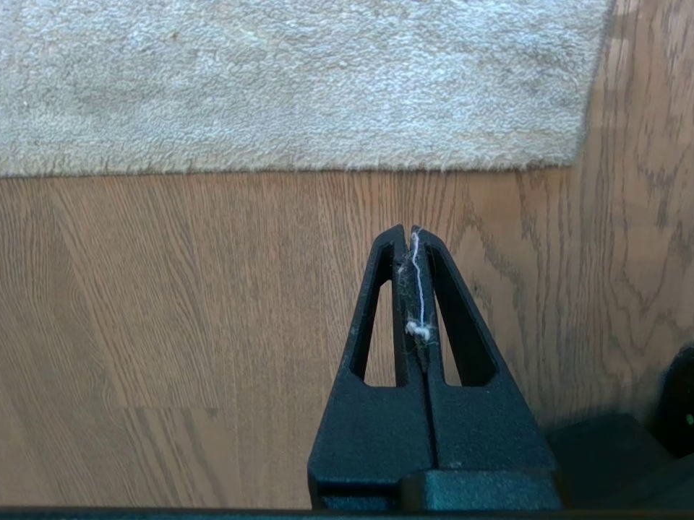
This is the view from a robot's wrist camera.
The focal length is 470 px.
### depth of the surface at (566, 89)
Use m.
0.371

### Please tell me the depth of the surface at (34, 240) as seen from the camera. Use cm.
48.6

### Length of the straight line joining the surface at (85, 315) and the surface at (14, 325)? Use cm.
8.7

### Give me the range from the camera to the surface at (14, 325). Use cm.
53.3

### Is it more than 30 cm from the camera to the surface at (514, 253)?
yes

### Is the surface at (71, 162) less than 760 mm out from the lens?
yes

